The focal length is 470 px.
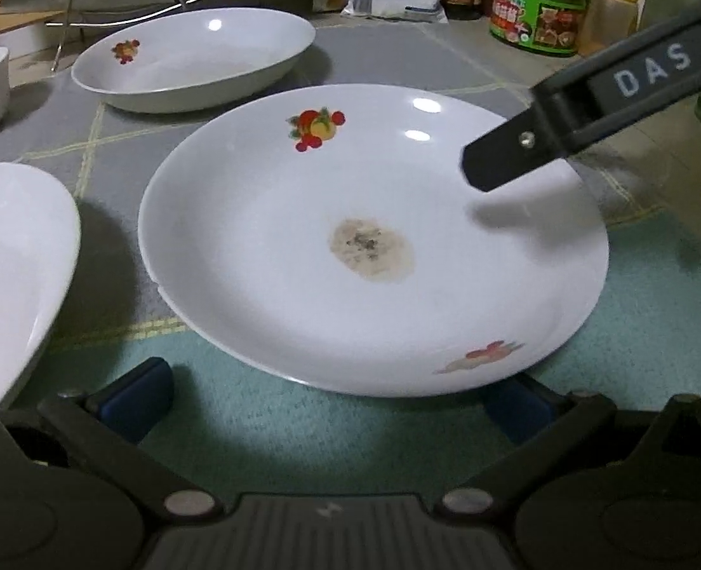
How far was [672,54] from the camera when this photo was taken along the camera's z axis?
82 mm

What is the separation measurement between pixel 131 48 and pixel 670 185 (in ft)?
1.376

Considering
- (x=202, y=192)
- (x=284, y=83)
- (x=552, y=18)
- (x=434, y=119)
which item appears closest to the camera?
(x=202, y=192)

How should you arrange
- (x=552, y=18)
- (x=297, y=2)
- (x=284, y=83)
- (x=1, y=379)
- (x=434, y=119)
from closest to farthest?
1. (x=1, y=379)
2. (x=434, y=119)
3. (x=284, y=83)
4. (x=552, y=18)
5. (x=297, y=2)

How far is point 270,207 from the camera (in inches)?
8.18

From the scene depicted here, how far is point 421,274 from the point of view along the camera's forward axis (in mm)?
183

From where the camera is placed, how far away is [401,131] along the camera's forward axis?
0.775ft

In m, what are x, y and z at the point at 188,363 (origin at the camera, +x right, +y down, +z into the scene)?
(-0.056, 0.028, 0.157)

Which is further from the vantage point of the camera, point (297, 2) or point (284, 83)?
point (297, 2)

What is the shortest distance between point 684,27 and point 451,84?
0.257 metres

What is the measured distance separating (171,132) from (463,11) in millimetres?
370

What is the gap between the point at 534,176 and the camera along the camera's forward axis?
206 mm

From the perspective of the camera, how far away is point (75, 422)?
0.079 meters

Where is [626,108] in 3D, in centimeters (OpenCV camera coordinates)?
(6.5, -4.0, 9.2)

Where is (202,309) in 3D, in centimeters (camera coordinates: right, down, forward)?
(-4.6, 0.8, 14.4)

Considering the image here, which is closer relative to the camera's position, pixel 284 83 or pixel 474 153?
pixel 474 153

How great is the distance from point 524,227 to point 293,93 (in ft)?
0.432

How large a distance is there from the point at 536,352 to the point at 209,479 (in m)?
0.102

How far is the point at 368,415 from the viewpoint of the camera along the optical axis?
0.146 metres

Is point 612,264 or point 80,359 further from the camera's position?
point 612,264

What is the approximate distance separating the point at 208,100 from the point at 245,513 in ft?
0.829

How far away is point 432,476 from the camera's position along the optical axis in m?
0.132

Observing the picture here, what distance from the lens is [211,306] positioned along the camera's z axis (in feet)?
0.494
